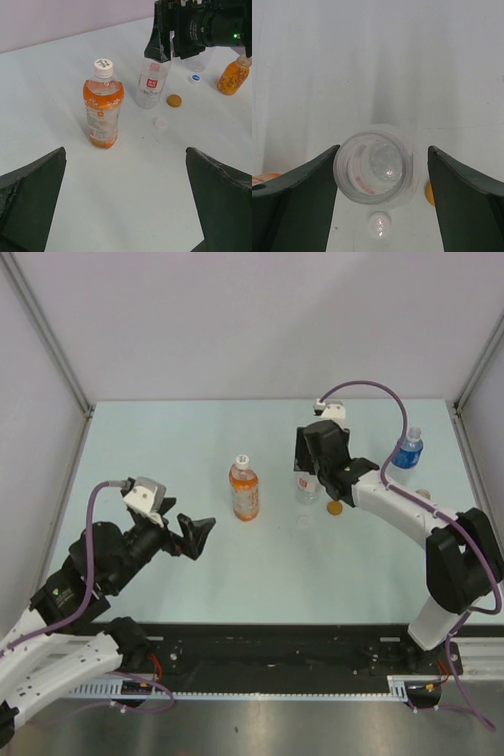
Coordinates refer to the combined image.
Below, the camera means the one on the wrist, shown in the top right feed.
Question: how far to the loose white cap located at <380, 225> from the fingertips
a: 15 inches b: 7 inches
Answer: b

